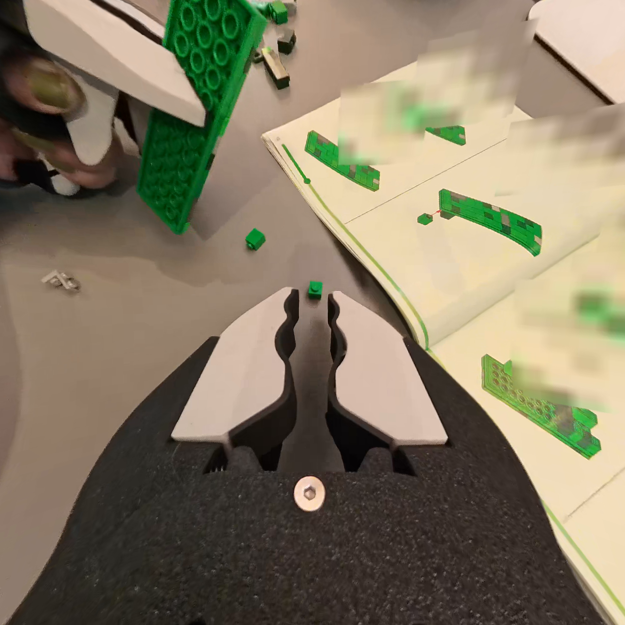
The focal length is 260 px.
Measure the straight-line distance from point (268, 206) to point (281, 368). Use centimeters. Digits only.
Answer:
13.7
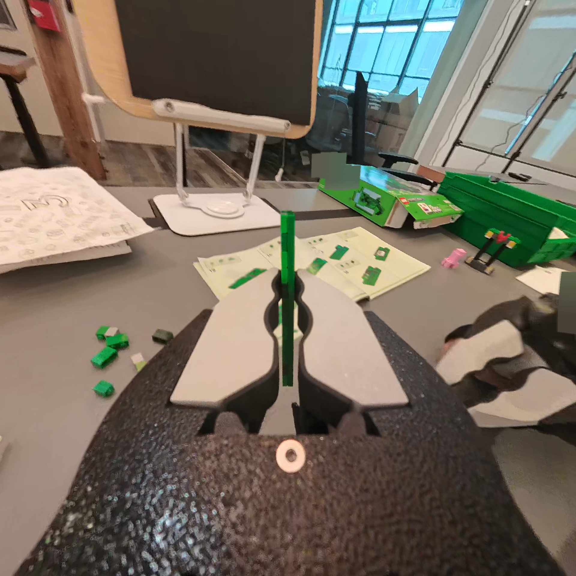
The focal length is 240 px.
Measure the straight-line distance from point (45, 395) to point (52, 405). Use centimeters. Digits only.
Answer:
1.1
